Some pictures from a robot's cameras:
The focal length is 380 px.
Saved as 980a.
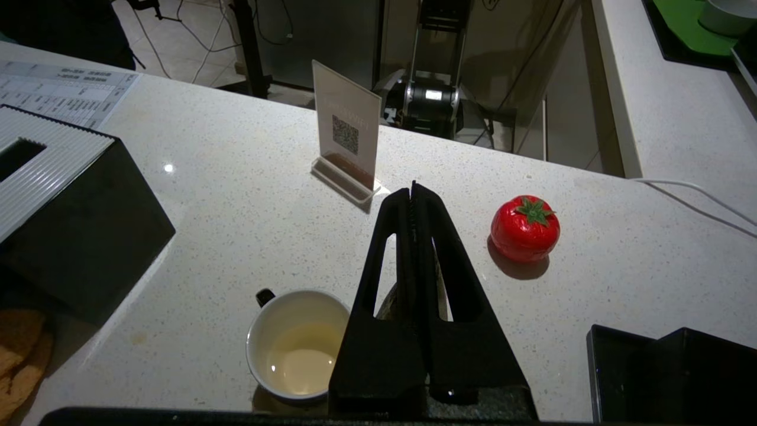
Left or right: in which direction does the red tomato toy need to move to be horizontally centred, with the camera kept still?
left

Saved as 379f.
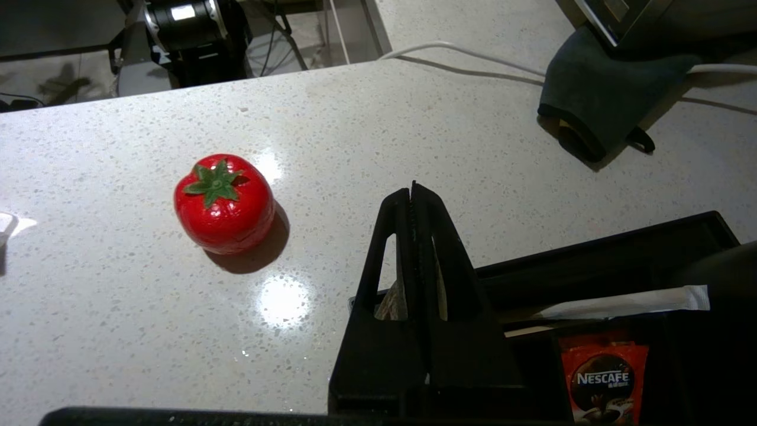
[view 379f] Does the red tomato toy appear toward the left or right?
left

